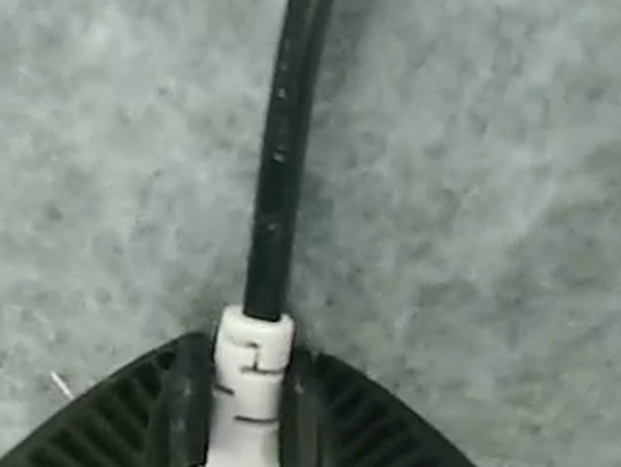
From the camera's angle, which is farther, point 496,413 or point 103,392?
point 496,413

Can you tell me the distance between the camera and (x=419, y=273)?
0.121 metres

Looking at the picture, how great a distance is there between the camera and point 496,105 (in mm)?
111

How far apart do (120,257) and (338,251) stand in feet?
0.098

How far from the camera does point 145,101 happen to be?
0.110 m

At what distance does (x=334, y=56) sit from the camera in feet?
0.358

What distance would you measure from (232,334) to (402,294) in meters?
0.024

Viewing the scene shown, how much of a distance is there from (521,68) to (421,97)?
13 millimetres

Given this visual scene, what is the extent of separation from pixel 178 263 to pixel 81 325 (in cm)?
1.7

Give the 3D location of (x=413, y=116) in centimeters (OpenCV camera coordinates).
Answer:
(1.3, -1.5, 11.1)

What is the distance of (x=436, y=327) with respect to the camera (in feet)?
0.407

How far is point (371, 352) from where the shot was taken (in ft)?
0.415

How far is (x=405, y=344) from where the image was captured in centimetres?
12.6

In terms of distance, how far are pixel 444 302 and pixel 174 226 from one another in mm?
39

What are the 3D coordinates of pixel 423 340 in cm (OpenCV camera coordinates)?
(1.6, 1.5, 12.5)

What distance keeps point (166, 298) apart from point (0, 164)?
0.094 ft

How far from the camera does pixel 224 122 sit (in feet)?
0.367

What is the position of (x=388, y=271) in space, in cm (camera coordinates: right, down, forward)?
(1.1, 0.5, 12.1)

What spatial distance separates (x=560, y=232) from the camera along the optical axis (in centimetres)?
11.8
